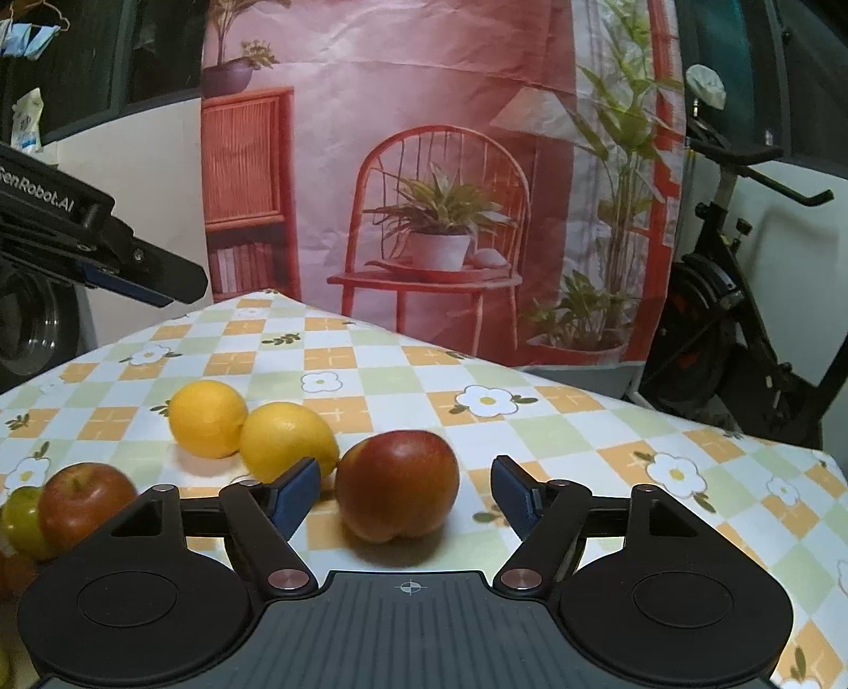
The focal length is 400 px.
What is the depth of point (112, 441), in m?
0.264
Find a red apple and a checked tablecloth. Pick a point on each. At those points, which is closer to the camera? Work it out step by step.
Red apple: pixel (397, 486), depth ≈ 18.5 cm
Checked tablecloth: pixel (557, 424), depth ≈ 31.7 cm
Depths: 18.5 < 31.7
Answer: red apple
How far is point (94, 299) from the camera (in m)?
1.009
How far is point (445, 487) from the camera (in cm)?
19.4
